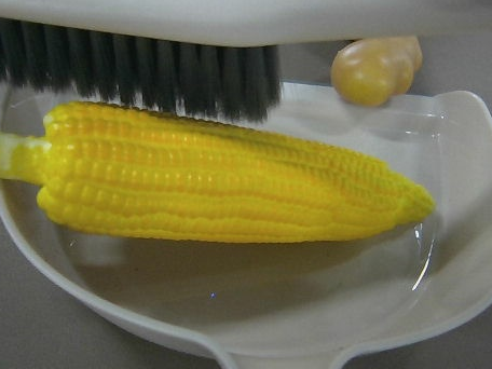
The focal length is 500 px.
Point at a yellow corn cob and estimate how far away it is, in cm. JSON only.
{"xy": [120, 172], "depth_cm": 17.3}
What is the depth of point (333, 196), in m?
0.206
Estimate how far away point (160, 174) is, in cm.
18.5
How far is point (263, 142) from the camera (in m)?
0.200
